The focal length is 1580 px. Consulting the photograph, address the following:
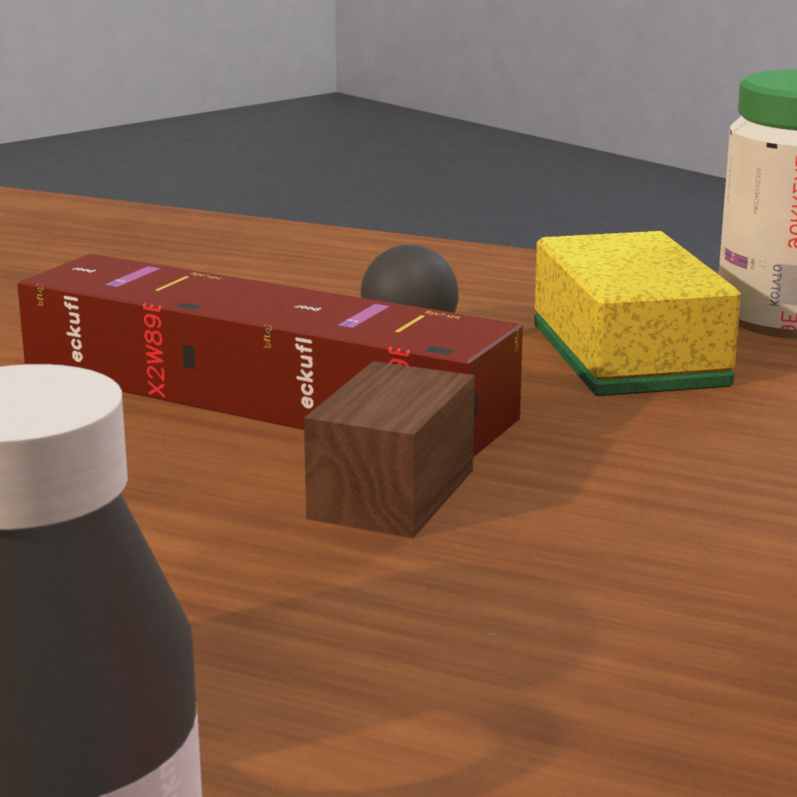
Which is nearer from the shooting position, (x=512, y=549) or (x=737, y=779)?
(x=737, y=779)

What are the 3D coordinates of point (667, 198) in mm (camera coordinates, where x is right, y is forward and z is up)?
(578, 3392, 431)

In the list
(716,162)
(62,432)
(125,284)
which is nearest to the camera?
(62,432)

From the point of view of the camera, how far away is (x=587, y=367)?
0.591m

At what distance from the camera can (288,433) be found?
21.78 inches

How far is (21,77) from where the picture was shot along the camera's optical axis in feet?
12.760

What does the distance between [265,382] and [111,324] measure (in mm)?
68

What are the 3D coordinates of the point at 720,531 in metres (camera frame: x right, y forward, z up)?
(0.098, 0.481, -0.041)

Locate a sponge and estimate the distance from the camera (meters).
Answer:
(636, 313), 0.576 meters

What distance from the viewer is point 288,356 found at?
0.548 m

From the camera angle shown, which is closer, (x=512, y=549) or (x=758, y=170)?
(x=512, y=549)

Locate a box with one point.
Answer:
[253, 340]

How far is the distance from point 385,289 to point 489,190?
287.5 cm

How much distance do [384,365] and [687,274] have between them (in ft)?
0.472

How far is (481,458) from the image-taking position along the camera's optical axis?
0.533m

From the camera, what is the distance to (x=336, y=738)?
37.7cm

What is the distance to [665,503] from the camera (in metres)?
0.500

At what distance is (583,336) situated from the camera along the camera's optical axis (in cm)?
59.3

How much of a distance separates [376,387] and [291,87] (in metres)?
4.044
